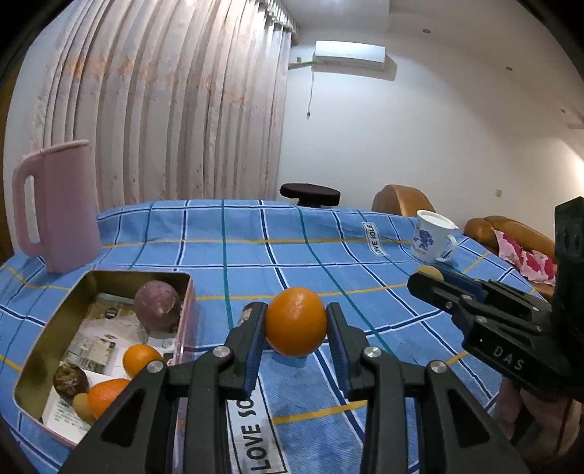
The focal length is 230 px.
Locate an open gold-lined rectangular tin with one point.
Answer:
[37,359]

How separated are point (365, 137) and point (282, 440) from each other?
8.821ft

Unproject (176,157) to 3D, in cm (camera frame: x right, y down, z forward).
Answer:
(-71.9, -57.0, 114.4)

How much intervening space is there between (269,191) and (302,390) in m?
2.514

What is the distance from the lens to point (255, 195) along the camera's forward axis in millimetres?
2277

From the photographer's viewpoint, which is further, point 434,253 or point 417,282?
point 434,253

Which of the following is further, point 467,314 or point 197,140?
point 197,140

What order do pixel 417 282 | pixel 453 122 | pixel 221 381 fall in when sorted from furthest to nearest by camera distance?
pixel 453 122, pixel 417 282, pixel 221 381

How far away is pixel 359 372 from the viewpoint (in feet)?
0.232

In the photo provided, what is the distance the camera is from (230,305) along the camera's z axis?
252 mm

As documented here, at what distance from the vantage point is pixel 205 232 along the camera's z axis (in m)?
0.398

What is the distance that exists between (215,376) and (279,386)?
0.124 meters

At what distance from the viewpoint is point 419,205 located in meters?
1.334

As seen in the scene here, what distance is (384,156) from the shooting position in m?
2.253

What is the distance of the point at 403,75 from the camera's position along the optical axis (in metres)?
1.758

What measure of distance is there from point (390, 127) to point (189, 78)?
6.870 ft

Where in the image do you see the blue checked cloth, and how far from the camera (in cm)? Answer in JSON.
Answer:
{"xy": [310, 252], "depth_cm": 40.9}

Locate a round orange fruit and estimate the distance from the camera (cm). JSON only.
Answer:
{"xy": [296, 321], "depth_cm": 10.4}

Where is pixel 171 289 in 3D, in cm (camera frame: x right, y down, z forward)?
(-12.1, 3.8, 19.7)

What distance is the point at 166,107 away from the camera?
90.4cm
